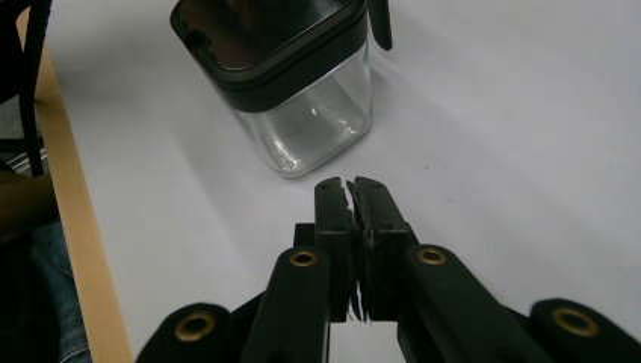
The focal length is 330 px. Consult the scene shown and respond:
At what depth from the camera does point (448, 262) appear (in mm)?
64

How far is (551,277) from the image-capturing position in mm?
150

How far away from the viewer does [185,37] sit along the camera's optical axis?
0.452 feet

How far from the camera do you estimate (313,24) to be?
0.126m

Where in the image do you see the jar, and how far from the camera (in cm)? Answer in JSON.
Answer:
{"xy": [303, 114], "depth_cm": 15.1}

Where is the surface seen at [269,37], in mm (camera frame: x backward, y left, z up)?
(-128, 19, 56)

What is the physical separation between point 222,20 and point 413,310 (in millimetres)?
132

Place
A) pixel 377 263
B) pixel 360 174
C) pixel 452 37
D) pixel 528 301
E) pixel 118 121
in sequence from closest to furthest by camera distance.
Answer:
pixel 377 263
pixel 528 301
pixel 360 174
pixel 452 37
pixel 118 121

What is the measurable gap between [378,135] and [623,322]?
142mm

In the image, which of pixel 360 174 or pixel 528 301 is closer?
pixel 528 301

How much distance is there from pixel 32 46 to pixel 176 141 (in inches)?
5.63

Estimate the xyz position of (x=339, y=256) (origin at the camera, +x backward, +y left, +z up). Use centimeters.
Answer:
(-7.1, -0.4, -1.6)

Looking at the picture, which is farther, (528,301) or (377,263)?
(528,301)

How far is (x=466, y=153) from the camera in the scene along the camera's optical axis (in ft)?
0.610

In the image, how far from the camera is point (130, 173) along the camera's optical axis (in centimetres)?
22.6

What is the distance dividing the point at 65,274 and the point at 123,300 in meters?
0.168

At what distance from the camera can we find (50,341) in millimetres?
258

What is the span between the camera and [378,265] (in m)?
0.070
